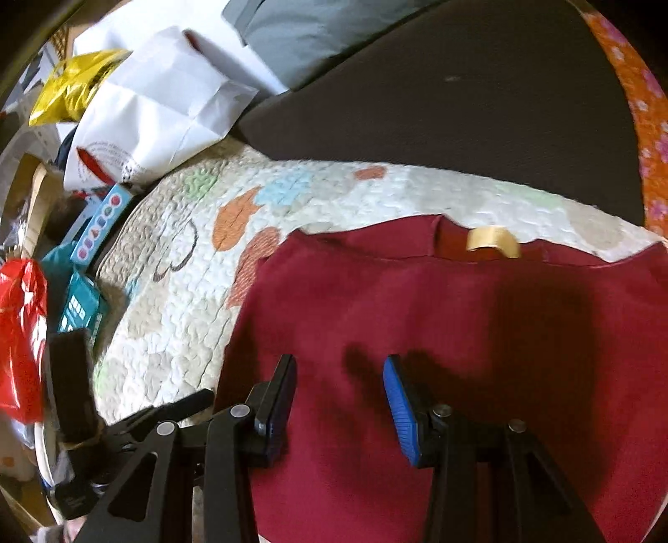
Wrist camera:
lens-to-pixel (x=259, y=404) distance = 84 mm
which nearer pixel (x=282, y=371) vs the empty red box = no empty red box in view
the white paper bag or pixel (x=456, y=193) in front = pixel (x=456, y=193)
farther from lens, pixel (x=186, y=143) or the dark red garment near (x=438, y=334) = pixel (x=186, y=143)
